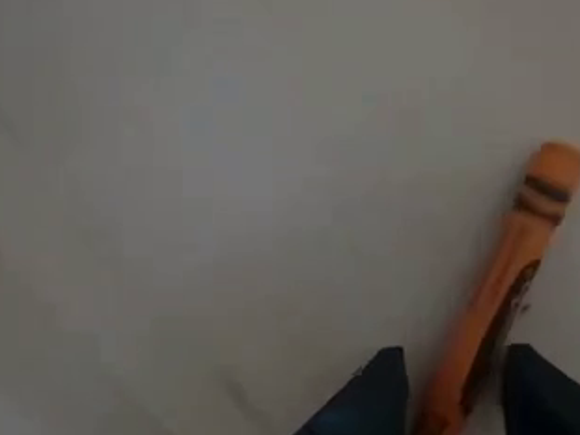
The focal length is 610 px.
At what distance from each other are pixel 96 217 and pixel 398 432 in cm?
5.9

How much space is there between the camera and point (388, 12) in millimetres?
97

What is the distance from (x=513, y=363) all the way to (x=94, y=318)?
0.07 metres

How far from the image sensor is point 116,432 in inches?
4.14

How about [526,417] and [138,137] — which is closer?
[526,417]

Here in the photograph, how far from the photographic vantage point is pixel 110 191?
0.10m

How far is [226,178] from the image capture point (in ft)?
0.33

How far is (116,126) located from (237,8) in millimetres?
27

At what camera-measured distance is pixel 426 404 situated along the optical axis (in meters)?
0.10

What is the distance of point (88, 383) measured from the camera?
10.6 cm

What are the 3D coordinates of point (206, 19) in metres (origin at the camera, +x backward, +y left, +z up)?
(-0.102, 0.013, 0.031)

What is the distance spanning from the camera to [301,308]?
100 mm

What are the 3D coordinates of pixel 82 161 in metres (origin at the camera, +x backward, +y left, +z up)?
(-0.106, 0.032, 0.009)

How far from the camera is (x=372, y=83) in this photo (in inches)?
3.86

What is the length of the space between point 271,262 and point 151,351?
0.03 meters

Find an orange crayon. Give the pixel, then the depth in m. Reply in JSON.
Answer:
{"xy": [502, 282], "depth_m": 0.091}
